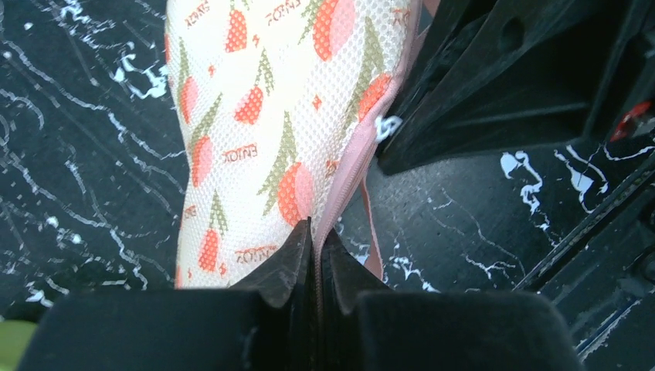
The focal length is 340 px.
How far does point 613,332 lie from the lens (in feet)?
0.90

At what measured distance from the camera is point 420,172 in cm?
26.0

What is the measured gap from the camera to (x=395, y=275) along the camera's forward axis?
0.875 ft

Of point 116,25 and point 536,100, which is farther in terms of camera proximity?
point 116,25

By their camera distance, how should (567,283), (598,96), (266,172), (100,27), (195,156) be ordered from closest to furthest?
(598,96) < (266,172) < (195,156) < (100,27) < (567,283)

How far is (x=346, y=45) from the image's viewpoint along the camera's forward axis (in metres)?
0.14

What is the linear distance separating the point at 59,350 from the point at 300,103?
13.7 centimetres

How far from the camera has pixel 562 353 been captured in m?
0.03

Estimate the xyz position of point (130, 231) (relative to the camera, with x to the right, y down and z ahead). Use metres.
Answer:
(-0.149, 0.033, 0.258)

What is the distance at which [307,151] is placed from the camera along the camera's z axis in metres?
0.15

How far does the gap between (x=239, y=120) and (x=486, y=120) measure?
11.6 centimetres

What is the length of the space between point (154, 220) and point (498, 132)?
24.1cm

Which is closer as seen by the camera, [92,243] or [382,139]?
[382,139]

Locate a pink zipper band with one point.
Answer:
[351,178]

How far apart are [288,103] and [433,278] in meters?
0.19

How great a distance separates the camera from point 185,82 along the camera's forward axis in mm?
207

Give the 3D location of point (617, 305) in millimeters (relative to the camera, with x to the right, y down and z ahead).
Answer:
(246, 97, 274)

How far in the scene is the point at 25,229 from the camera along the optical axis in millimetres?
256
